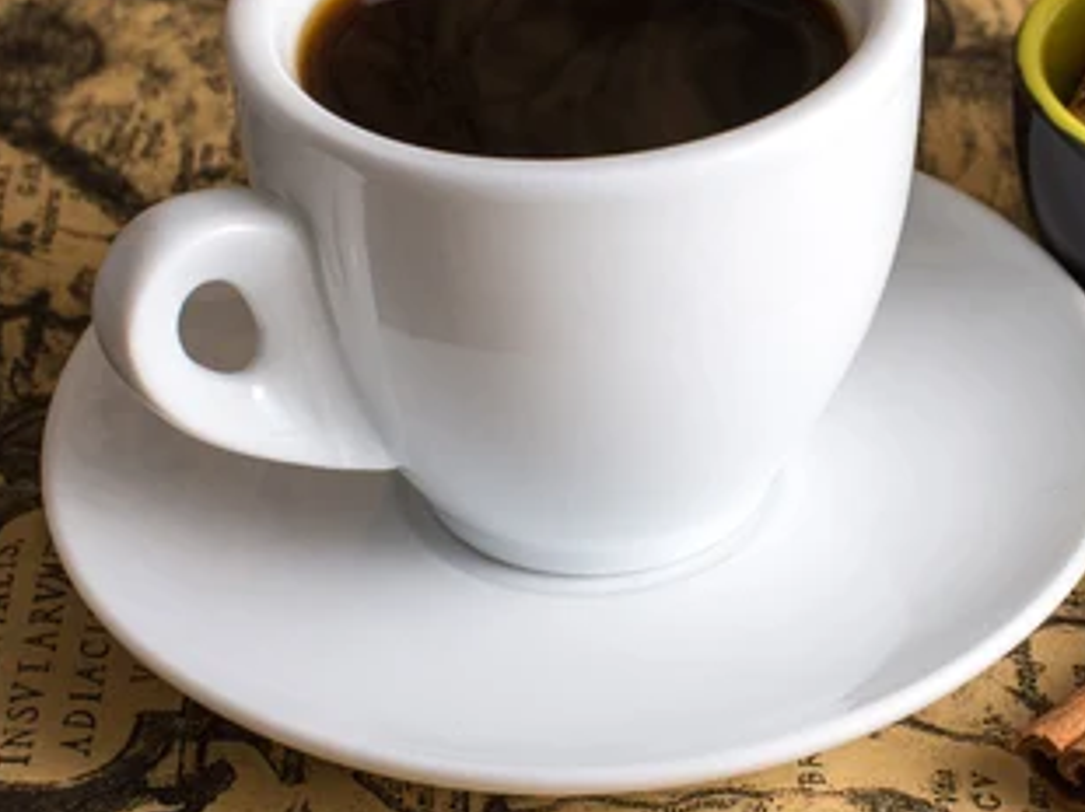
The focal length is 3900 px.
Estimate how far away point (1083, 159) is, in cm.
55.1
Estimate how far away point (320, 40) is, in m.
0.499
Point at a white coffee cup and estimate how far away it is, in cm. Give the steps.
Pixel: (544, 264)
Opposite edges: (159, 411), (915, 61)
Apparent span = √((915 - 159)² + (411 - 61)²) = 833 px
Real span ≈ 10.4 cm
Depth = focal length × real span / apparent span = 3900 × 10.4 / 833 = 48.7 cm
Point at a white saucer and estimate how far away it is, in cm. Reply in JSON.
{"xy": [652, 652], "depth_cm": 49.3}
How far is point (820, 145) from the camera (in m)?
0.473
